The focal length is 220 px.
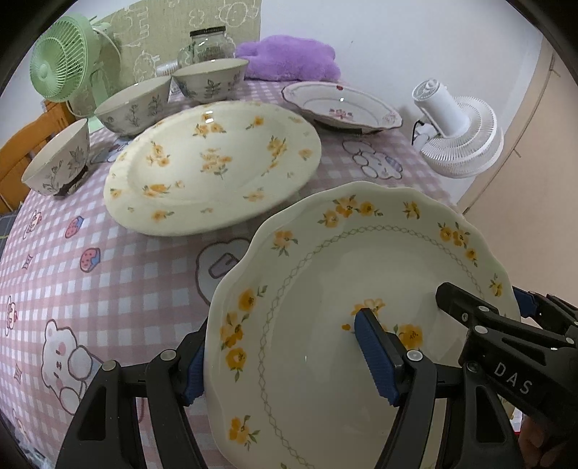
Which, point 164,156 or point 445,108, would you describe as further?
point 445,108

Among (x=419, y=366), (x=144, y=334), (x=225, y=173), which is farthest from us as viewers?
(x=225, y=173)

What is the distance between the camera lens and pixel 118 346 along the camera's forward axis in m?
0.11

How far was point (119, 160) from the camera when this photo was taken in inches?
6.25

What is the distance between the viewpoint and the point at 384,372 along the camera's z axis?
7.1 centimetres

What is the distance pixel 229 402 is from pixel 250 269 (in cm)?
6.1

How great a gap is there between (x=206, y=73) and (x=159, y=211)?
0.758ft

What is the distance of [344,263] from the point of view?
134mm

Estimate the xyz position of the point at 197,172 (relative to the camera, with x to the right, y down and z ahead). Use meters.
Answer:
(-0.089, -0.075, 0.188)

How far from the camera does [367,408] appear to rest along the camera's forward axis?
98 millimetres

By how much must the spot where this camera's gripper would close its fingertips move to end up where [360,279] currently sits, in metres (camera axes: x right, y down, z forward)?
(0.043, -0.018, 0.003)

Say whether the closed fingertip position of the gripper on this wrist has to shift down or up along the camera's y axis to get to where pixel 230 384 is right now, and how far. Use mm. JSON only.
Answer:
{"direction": "down", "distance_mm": 21}

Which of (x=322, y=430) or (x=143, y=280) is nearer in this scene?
(x=322, y=430)

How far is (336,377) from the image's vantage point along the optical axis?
106 mm

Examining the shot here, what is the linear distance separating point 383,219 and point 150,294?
0.561ft

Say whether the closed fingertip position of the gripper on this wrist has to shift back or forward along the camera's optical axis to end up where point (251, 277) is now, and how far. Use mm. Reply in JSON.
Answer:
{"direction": "back", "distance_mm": 27}

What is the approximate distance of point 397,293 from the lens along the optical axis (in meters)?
0.13

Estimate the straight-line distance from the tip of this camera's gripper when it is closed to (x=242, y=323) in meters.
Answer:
0.04

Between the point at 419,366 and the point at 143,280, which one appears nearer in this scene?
the point at 419,366

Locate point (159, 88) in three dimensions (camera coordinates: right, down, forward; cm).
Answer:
(-17.0, -21.1, 18.9)

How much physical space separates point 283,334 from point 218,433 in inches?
2.39

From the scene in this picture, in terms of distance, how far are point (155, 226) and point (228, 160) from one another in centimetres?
10.9

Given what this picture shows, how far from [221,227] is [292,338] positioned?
0.07 meters

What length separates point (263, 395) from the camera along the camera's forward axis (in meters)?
0.09

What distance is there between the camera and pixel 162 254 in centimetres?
14.8

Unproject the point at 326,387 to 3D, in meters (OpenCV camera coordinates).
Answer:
(0.019, 0.073, 0.103)

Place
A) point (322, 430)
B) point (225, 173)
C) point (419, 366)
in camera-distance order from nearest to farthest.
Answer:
point (419, 366), point (322, 430), point (225, 173)
